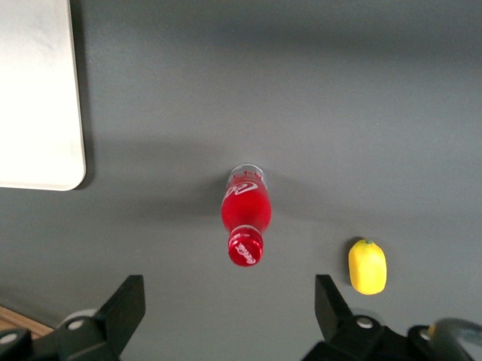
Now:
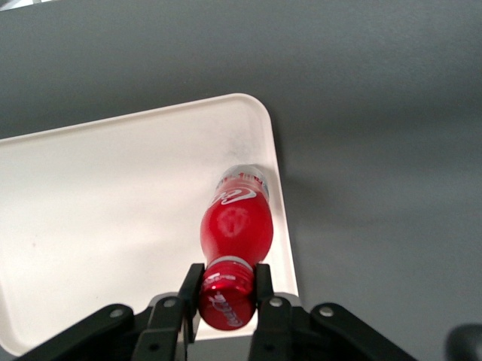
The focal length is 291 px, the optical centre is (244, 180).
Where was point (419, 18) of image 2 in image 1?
out of view
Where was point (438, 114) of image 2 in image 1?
[216, 32]
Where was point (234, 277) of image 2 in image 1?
moved
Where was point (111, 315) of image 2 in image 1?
on the gripper
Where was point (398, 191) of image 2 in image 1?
[176, 92]
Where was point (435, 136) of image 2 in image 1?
[211, 51]
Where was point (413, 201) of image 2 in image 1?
[187, 104]
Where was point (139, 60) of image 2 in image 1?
out of view
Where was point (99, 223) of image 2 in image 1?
out of view
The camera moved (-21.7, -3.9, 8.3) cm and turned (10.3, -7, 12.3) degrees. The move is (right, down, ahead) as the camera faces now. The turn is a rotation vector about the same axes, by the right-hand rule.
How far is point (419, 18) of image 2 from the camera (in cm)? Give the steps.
Match in image 1: out of view, so can't triangulate
Depth: about 28.3 cm
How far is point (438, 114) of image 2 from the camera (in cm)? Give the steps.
Match in image 1: (216, 32)
Lens distortion: small
Corrected for the turn = (216, 32) rotated by (-10.3, 7, -12.3) degrees = (229, 98)
Shift in x = 229 - 438 = -209 px
Pixels from centre = 229 - 244 = -15 px
Depth = (focal length * move right - pixels from centre * move ahead) / shift = (291 * (-21.7) - (-15) * 8.3) / (-209) = (-6314.7 - (-124.5)) / (-209) = -6190.2 / (-209) = 29.6 cm
